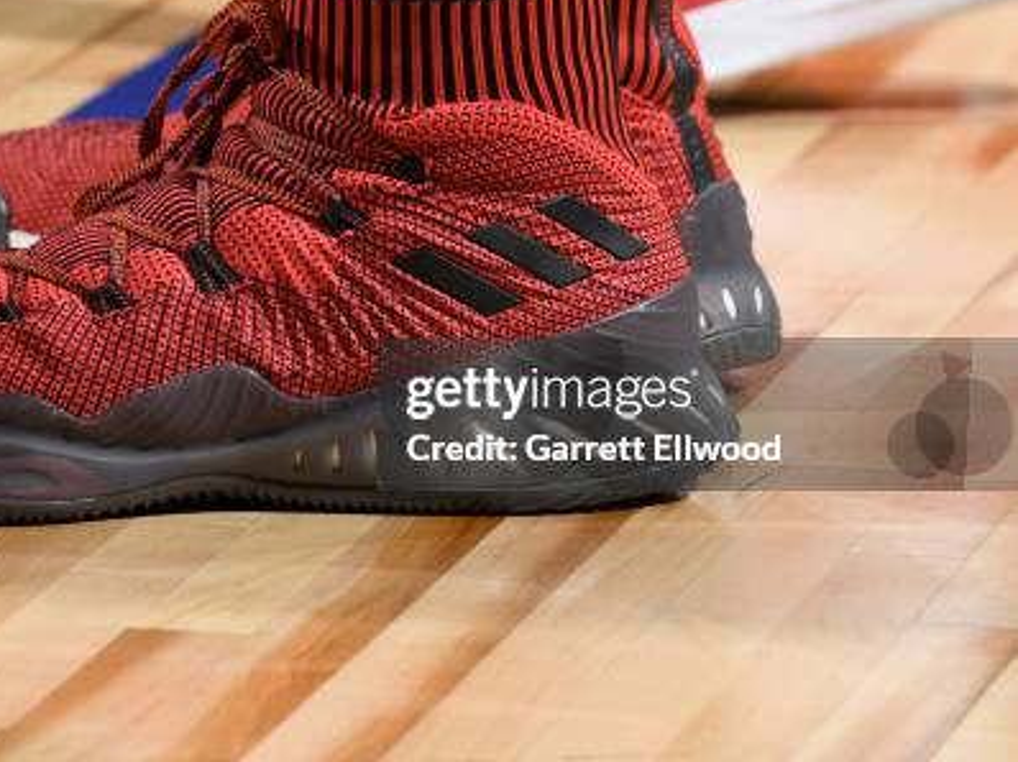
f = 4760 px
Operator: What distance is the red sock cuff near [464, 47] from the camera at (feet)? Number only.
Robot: 5
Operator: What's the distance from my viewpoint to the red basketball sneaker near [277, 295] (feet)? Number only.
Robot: 5
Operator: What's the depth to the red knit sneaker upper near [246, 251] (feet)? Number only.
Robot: 5
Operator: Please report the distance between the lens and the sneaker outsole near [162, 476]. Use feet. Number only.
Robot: 5
